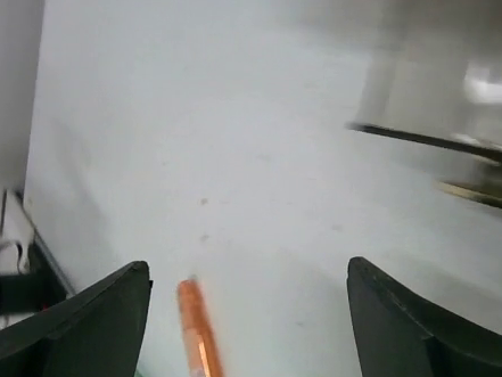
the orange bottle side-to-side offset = left by 4 cm
